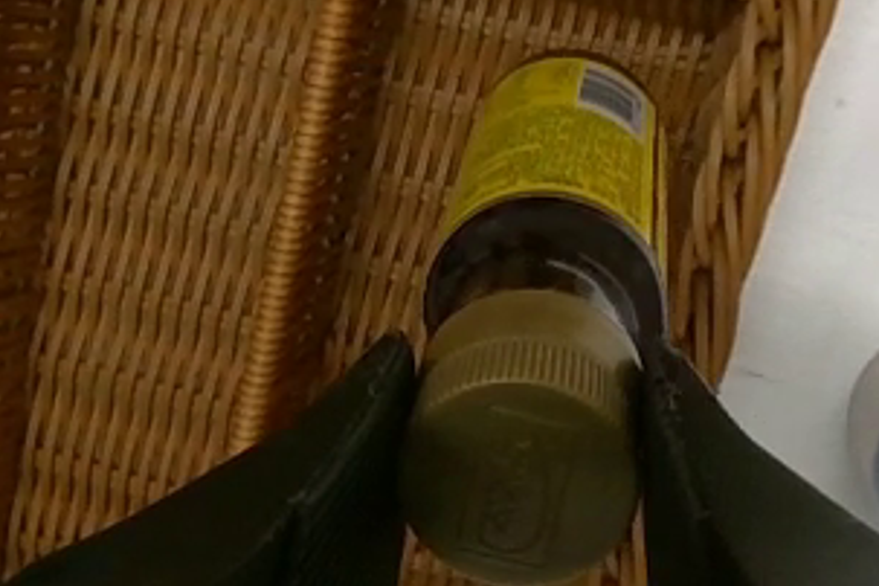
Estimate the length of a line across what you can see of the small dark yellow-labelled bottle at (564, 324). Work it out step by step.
Physical span ≈ 3.2 cm
Edges: (423, 302), (652, 339)
Span in pixels = √((652 - 423)² + (339 - 302)²) = 232 px
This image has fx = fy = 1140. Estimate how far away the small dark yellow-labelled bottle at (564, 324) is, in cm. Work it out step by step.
Depth = focal length · physical span / span in pixels = 1140 · 3.2 / 232 = 15.7 cm
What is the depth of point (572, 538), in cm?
13.2
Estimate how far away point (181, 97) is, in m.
0.313
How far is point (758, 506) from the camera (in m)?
0.090
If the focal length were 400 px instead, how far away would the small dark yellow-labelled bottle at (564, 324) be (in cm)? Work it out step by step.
Depth = focal length · physical span / span in pixels = 400 · 3.2 / 232 = 5.5 cm
